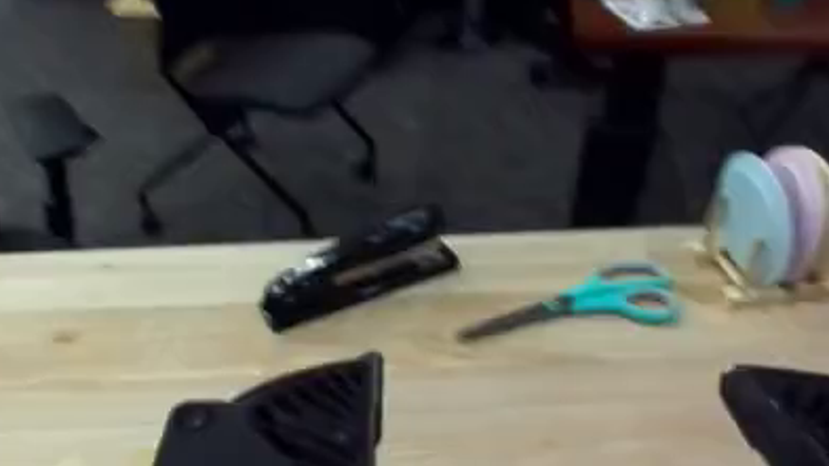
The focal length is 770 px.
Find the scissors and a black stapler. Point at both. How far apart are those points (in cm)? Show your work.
Scissors: pixel (627, 292), depth ≈ 62.9 cm
Black stapler: pixel (397, 254), depth ≈ 67.3 cm
Gap in the image plane ≈ 19.0 cm
Depth gap = 67.3 − 62.9 = 4.4 cm
Straight-line distance = √(gap in the image plane² + depth gap²) = √(19.0² + 4.4²) = 19.5 cm
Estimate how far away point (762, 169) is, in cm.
62.3
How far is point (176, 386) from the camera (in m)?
0.58
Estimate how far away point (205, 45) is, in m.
2.00
